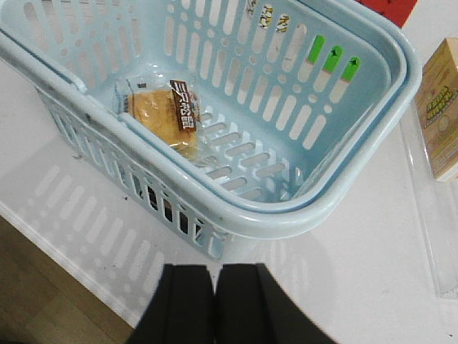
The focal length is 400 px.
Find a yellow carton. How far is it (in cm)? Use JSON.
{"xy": [442, 100], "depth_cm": 48.3}
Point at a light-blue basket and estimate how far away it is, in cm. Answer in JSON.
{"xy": [306, 82], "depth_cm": 39.8}
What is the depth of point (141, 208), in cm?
43.2
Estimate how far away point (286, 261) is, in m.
0.42
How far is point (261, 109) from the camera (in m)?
0.46
